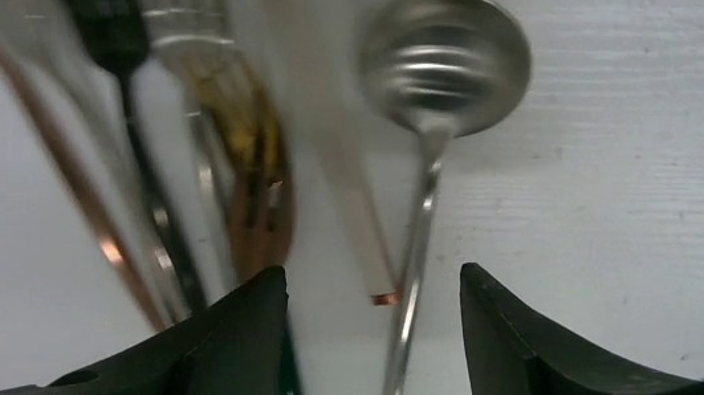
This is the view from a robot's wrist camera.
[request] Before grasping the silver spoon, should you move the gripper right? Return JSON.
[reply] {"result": true}
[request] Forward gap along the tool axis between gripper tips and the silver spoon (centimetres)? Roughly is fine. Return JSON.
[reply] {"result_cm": 5}
